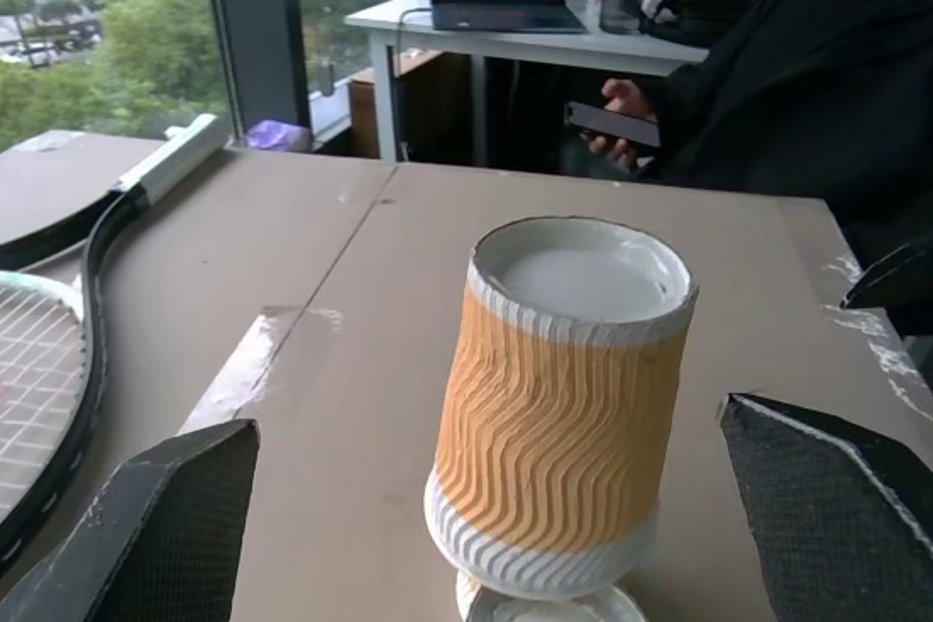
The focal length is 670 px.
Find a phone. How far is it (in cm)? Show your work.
Pixel: (607, 124)
Endpoints: (566, 113), (659, 136)
Apparent size = √((659 − 566)² + (136 − 113)²) = 96 px
Physical size ≈ 13.0 cm
Distance = focal length × physical size / apparent size = 670 × 13.0 / 96 = 90.7 cm
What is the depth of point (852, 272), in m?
0.486
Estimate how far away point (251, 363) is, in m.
0.389
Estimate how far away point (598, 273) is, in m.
0.157
